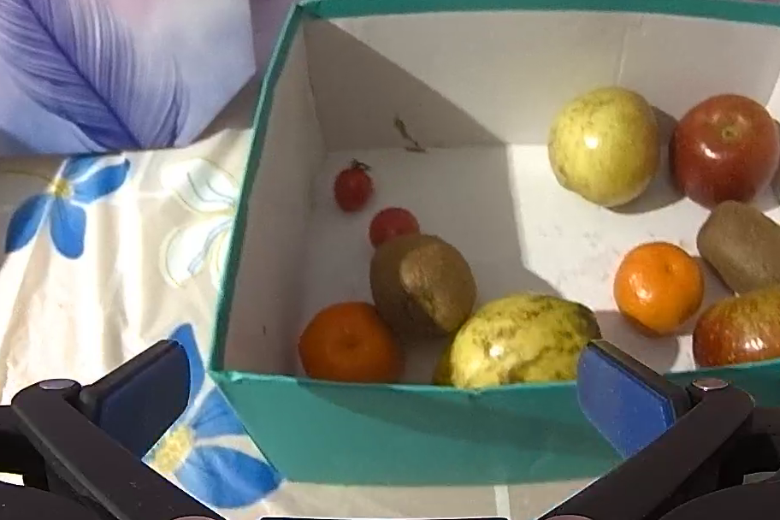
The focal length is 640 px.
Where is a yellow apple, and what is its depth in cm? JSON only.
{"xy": [604, 141], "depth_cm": 31.1}
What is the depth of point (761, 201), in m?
0.34
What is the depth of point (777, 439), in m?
0.08
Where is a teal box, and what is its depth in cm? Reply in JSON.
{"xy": [431, 440], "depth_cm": 20.0}
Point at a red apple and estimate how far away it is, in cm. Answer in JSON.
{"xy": [726, 150], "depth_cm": 31.2}
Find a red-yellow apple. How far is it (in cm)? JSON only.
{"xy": [766, 327], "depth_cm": 22.6}
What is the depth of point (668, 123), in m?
0.36
